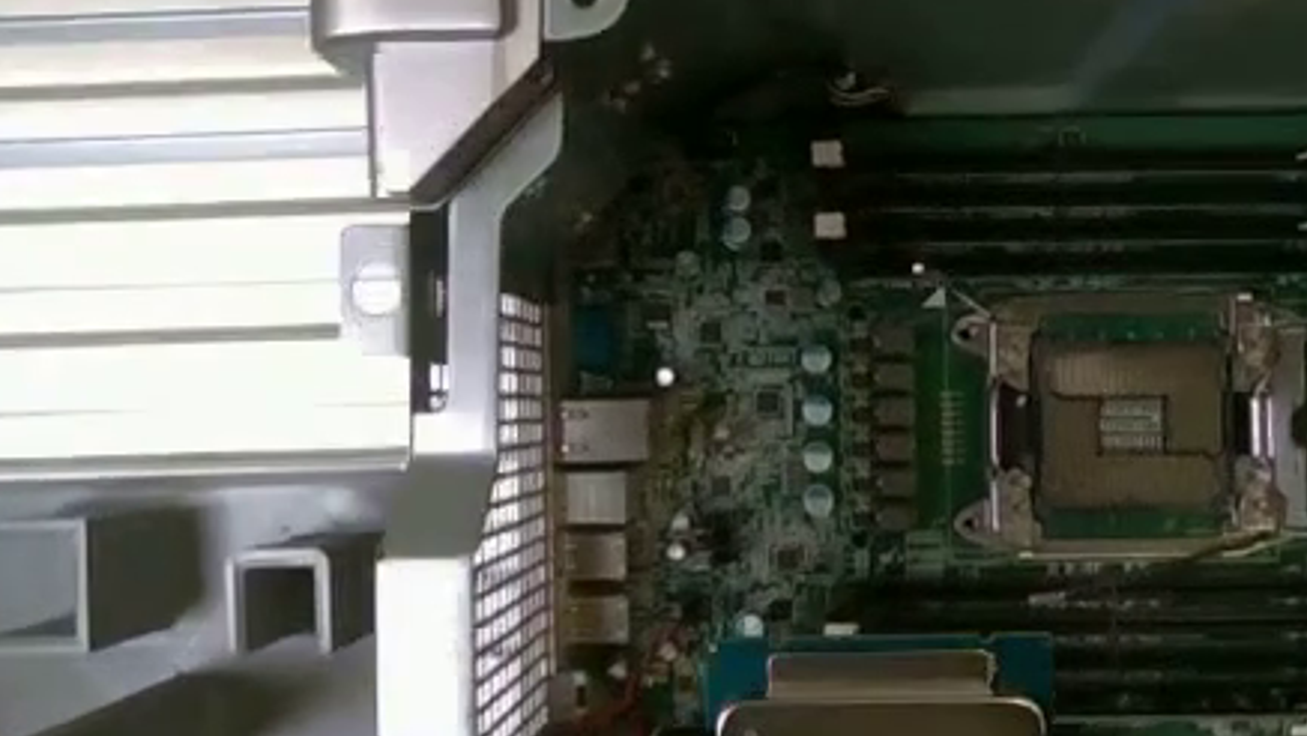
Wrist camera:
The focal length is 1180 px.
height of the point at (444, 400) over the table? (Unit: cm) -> 15.1
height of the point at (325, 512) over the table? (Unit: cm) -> 0.0
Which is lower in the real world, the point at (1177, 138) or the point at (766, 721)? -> point at (1177, 138)
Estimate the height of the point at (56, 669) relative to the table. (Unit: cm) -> 0.0
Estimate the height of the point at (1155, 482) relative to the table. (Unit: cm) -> 1.9
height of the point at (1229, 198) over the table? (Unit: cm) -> 2.0
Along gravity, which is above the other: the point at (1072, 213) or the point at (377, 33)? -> point at (377, 33)
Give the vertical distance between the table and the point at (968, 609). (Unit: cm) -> 1.6
